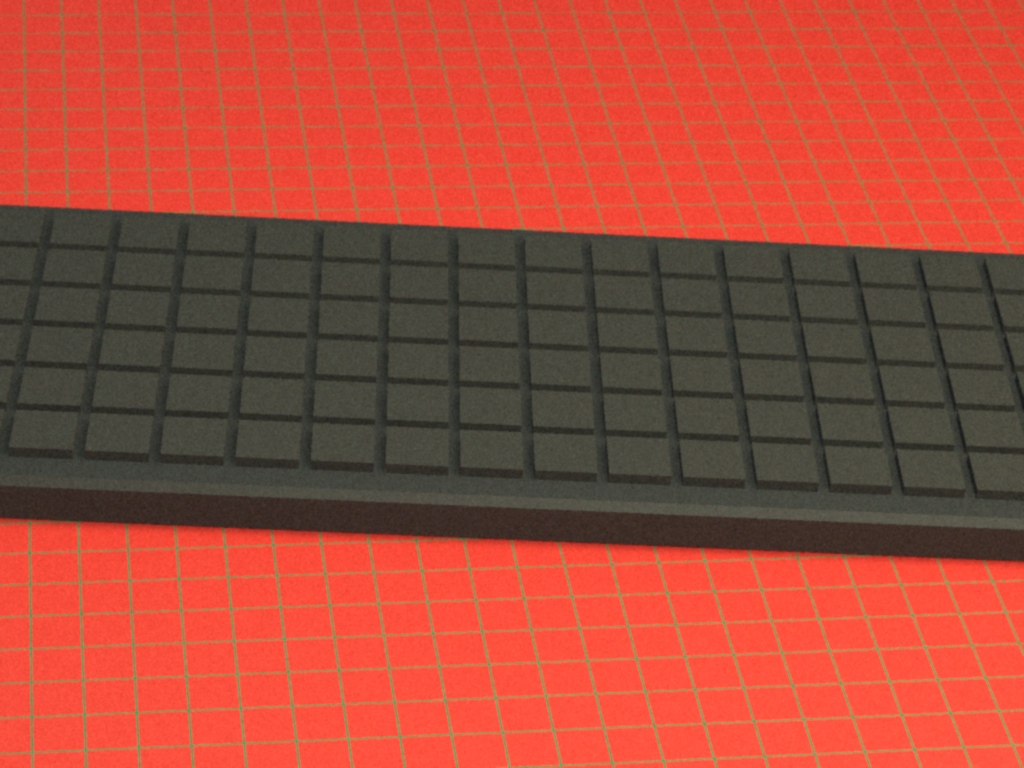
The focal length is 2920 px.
(1) Let me check the distance from pixel x=27, y=495 to pixel x=342, y=347. Give it in inches. Just the number.
Solution: 3.9
(2) I need to know if pixel x=337, y=286 is closer than 24in to the camera. (yes/no)
Solution: No
(3) What depth would a depth sensor at the camera report for pixel x=129, y=385 (inches)? Just the number.
Solution: 30.0
(4) If I drew a straight line from pixel x=261, y=245 to pixel x=337, y=286, how long would it be (inches)? Just the number.
Solution: 1.1
(5) From the viewpoint of this shot, is pixel x=549, y=407 under 10in away? (yes/no)
Solution: No
(6) Distance, pixel x=129, y=385 to pixel x=790, y=277 (inches)? Just the number.
Solution: 7.7
(7) Checking: how far is pixel x=27, y=495 from my camera right now (inches)? Just the number.
Solution: 28.9
